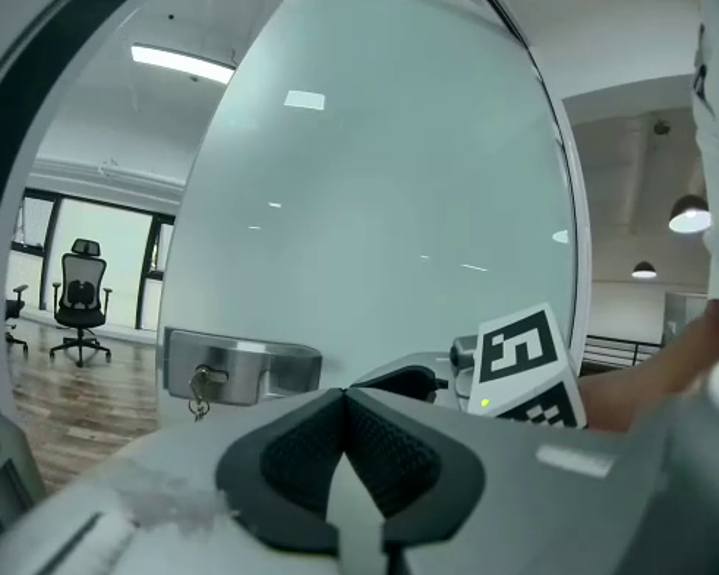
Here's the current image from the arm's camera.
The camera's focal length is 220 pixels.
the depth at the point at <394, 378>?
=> 22 centimeters.
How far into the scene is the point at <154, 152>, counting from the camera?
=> 179 centimeters.
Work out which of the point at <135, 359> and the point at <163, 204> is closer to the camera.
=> The point at <135, 359>.
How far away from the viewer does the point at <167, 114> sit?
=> 176 centimeters.
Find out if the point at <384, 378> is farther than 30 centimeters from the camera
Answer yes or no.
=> No.
